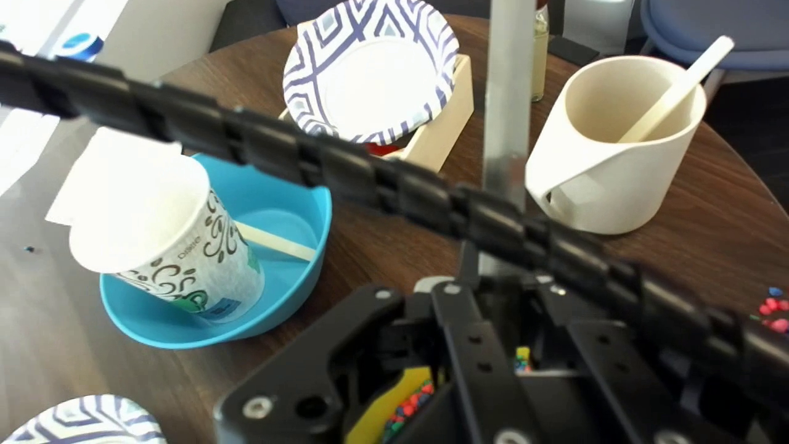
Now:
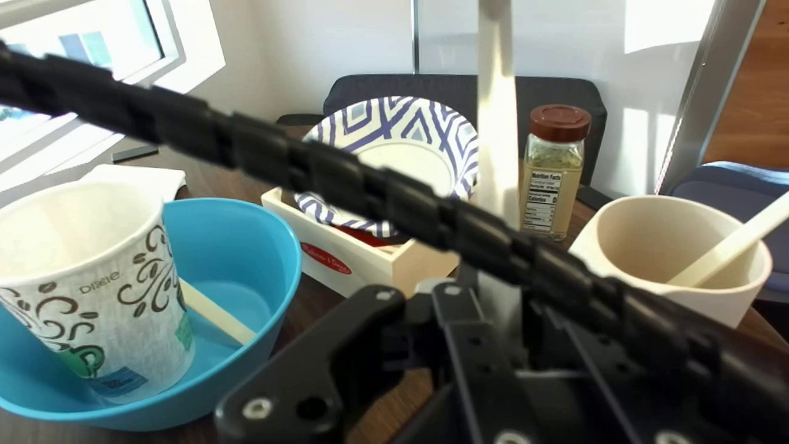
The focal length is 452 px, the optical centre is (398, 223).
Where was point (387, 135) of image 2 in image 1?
[361, 38]
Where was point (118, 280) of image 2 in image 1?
[201, 241]
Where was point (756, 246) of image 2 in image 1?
[694, 91]
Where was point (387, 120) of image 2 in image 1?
[357, 23]
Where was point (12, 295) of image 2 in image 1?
[132, 273]
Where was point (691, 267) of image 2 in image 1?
[646, 115]
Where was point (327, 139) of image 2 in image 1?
[308, 59]
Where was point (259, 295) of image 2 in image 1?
[295, 213]
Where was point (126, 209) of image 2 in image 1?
[181, 185]
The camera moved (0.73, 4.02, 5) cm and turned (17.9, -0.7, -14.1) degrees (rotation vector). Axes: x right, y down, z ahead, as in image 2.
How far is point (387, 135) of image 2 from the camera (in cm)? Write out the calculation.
In image 1: (361, 38)
Lens distortion: small
Corrected for the turn = (361, 38) rotated by (-17.9, 0.7, 14.1) degrees = (395, 185)
Shift in y = 185 - 135 = 50 px
Pixels from centre = 185 - 223 = -38 px
Depth = (focal length * move down - pixels from centre * move ahead) / shift = (452 * 4.02 - (-38) * 5) / 50 = (1817.04 - (-190)) / 50 = 2007.04 / 50 = 40.1 cm
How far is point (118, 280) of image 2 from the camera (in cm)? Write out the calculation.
In image 1: (201, 241)
Lens distortion: small
Corrected for the turn = (201, 241) rotated by (-17.9, 0.7, 14.1) degrees = (182, 335)
Shift in x = 182 - 118 = 64 px
Pixels from centre = 182 - 398 = -216 px
Depth = (focal length * move right - pixels from centre * move ahead) / shift = (452 * 0.73 - (-216) * 5) / 64 = (329.96 - (-1080)) / 64 = 1409.96 / 64 = 22.0 cm
